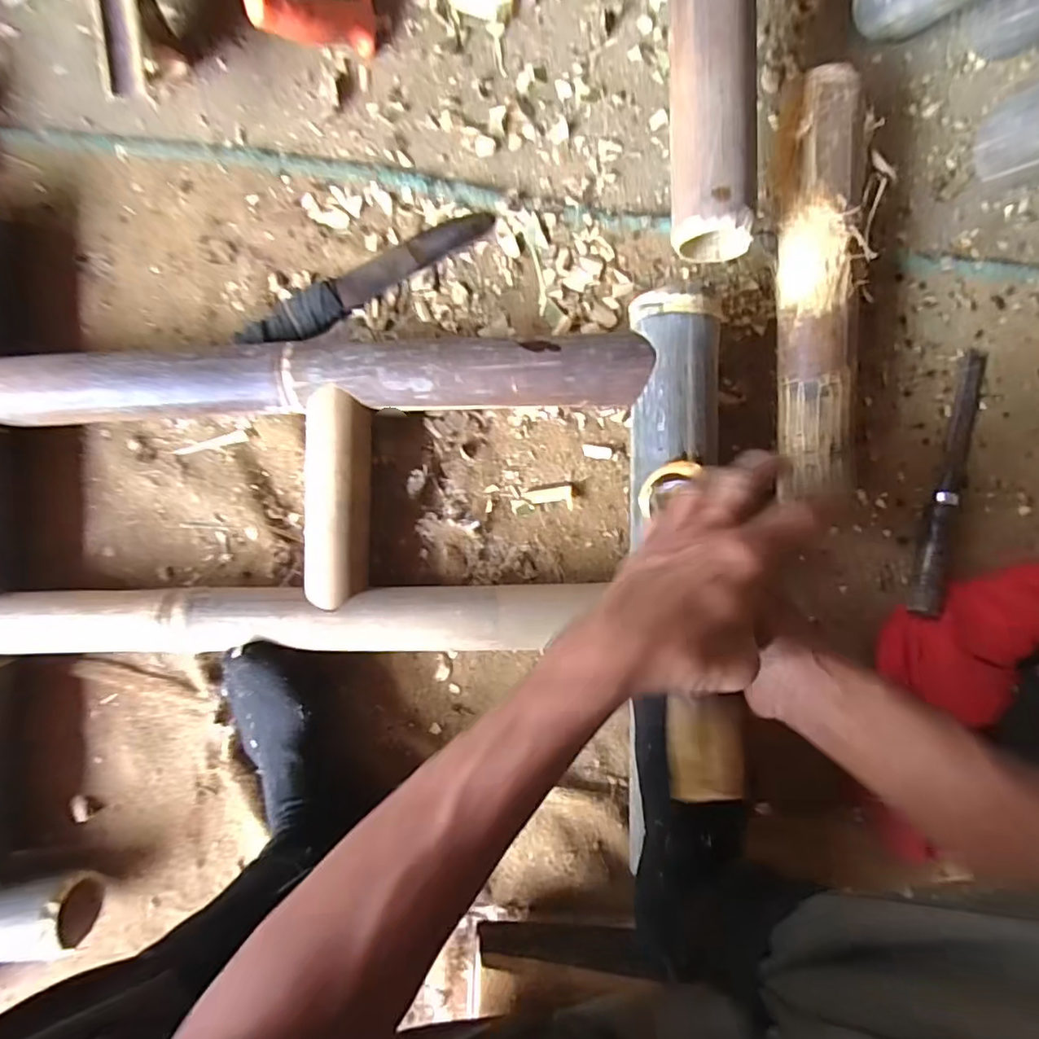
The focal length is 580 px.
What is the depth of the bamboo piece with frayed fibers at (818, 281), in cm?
49.8
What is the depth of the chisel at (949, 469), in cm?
51.5
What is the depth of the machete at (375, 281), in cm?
53.5
